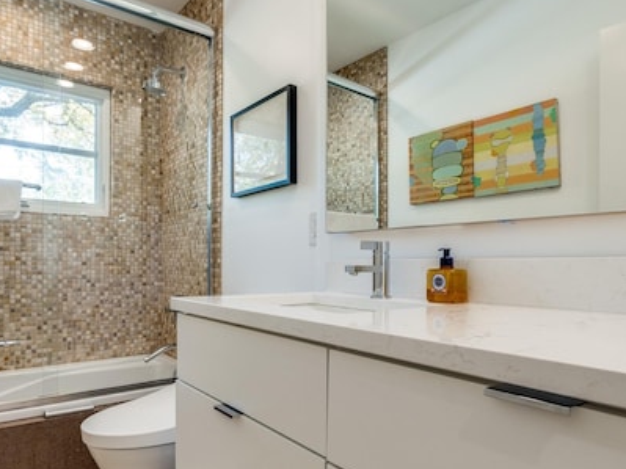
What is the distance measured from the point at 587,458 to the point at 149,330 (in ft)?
7.88

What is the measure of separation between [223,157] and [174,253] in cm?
69

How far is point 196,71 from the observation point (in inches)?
93.6

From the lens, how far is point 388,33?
4.67 feet

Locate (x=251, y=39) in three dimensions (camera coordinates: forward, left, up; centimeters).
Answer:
(194, 27, 83)

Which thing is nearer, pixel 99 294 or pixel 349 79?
pixel 349 79

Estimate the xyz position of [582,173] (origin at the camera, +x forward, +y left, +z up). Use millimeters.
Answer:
(963, -558, 122)

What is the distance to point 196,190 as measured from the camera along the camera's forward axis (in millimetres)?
2322

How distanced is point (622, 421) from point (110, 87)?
2755 millimetres

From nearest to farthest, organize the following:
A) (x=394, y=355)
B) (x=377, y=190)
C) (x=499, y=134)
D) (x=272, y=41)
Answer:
(x=394, y=355) < (x=499, y=134) < (x=377, y=190) < (x=272, y=41)

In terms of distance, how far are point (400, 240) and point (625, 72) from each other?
0.61 meters

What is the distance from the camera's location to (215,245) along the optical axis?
214 centimetres

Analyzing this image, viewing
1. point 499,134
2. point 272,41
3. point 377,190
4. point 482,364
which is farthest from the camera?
point 272,41

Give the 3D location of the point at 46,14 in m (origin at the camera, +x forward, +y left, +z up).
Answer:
(2.35, 1.44, 1.17)

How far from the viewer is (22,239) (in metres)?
2.16

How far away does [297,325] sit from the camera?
0.75 metres

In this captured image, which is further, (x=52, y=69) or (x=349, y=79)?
(x=52, y=69)

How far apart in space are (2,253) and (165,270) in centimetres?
83

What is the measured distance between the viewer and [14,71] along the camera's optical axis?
2.26 metres

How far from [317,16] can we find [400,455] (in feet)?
4.85

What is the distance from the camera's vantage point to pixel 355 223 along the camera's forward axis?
1433 millimetres

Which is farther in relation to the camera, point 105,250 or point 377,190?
point 105,250

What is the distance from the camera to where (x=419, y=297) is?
1.20m
